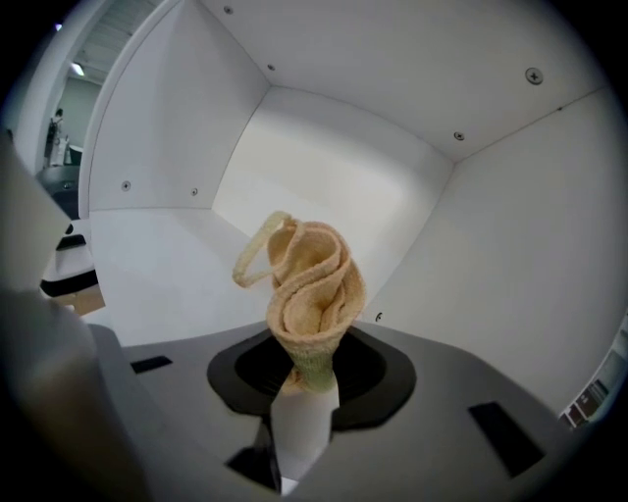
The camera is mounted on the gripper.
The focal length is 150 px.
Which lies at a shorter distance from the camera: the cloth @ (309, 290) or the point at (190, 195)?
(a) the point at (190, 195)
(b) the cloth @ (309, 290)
b
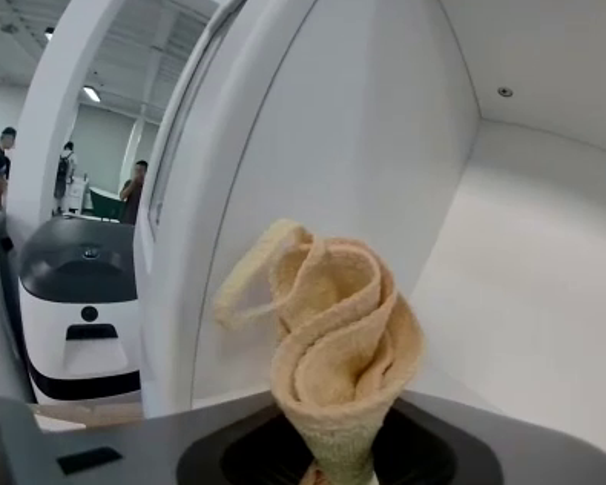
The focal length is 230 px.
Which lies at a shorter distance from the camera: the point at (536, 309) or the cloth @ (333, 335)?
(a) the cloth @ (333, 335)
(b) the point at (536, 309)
a
